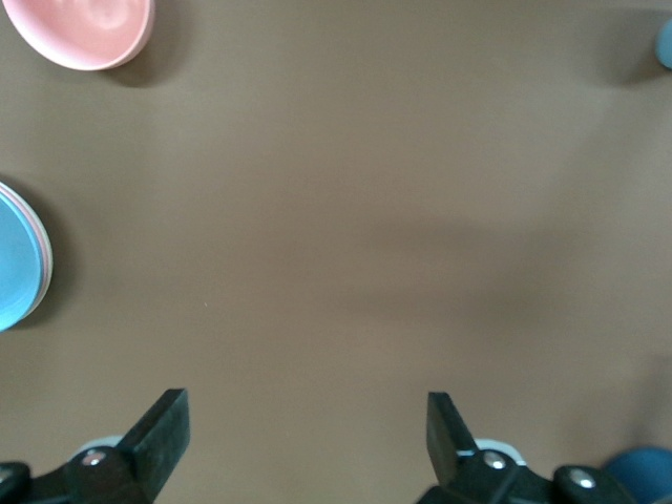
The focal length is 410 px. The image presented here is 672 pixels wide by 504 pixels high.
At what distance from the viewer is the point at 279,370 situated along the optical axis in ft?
1.774

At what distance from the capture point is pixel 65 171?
0.472 meters

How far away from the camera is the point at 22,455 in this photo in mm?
566

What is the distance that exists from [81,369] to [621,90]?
2.482ft

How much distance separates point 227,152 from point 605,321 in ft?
1.753

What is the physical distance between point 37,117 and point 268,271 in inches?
12.36

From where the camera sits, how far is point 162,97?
45.5 cm

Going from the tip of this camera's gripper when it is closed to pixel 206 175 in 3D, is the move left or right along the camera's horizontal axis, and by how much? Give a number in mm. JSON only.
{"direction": "left", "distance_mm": 145}

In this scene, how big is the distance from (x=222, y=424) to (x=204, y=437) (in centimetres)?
3.3

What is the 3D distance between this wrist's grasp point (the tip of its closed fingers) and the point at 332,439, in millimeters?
455

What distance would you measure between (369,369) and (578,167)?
0.364m

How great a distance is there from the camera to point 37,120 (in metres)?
0.457

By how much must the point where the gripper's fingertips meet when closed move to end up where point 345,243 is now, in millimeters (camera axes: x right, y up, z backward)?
(20, 73, -338)

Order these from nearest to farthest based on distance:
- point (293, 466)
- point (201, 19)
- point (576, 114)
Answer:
point (201, 19) < point (576, 114) < point (293, 466)

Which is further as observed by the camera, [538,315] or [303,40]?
[538,315]

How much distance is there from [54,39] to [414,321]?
1.681ft

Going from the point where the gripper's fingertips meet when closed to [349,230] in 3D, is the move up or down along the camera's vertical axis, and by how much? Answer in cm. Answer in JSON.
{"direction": "up", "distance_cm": 8.8}

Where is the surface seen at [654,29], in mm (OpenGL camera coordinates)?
(354, 251, -453)

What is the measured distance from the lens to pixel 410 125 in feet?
1.543

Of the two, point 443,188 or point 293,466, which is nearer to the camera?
point 443,188

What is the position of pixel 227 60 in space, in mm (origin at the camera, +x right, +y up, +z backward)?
(-124, 214, -448)

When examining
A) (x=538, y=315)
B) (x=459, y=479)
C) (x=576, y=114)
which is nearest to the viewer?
(x=459, y=479)

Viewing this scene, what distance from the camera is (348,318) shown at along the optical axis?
1.723 ft

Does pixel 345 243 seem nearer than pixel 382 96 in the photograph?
No

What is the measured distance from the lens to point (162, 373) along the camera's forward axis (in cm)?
54.0

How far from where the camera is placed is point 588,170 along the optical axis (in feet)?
1.605

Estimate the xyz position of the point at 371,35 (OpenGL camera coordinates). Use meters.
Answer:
(0.036, 0.241, -0.446)
